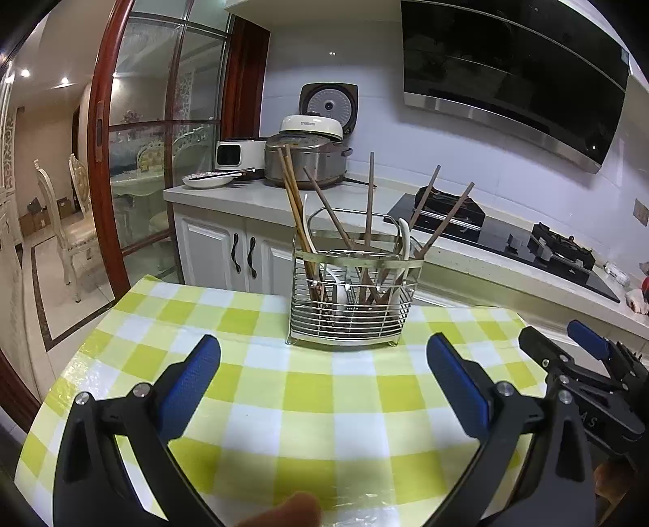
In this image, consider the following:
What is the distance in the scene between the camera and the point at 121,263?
0.764 meters

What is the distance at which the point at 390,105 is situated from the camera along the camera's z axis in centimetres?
86.7

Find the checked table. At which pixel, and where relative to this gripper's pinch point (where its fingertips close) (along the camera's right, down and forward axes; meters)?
(309, 388), offset (-0.017, 0.111, 0.144)

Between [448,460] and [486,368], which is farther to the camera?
[486,368]

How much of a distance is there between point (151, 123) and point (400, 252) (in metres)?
1.052

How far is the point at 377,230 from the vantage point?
50.9 centimetres

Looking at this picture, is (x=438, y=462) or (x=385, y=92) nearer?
(x=438, y=462)

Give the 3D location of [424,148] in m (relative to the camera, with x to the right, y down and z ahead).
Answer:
(0.417, -0.490, 0.891)

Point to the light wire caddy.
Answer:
[350, 291]

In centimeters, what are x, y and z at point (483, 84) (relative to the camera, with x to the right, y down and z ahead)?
(55.2, -63.2, 55.2)

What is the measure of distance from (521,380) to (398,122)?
0.997m

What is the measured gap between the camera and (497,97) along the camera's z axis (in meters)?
0.561

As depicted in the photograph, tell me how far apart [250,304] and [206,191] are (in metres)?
0.524

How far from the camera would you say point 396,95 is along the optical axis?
83.6 centimetres

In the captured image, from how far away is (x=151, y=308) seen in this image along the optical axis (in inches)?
13.98

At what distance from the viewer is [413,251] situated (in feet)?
1.009

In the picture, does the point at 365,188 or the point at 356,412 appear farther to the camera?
the point at 365,188

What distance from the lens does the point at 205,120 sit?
967mm
